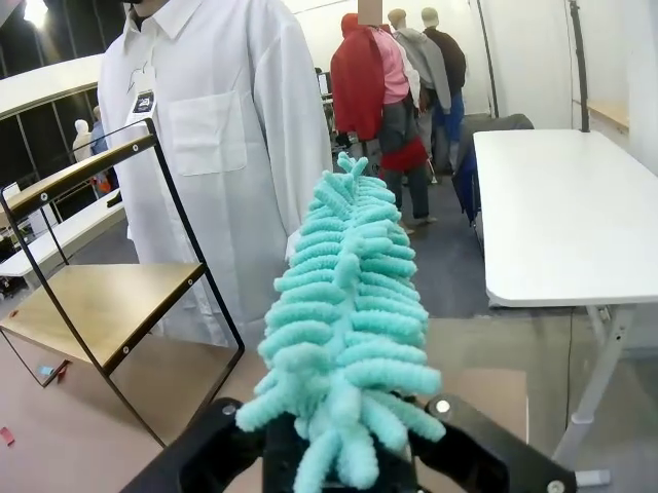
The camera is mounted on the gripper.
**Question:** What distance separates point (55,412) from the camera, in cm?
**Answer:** 47.8 cm

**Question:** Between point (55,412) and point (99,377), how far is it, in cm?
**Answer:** 11.3 cm

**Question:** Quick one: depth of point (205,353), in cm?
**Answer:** 56.6 cm

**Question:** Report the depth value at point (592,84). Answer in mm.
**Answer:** 2376 mm

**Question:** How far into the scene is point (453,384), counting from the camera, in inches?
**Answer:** 16.1 in

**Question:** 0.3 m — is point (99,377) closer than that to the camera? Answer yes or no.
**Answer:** no

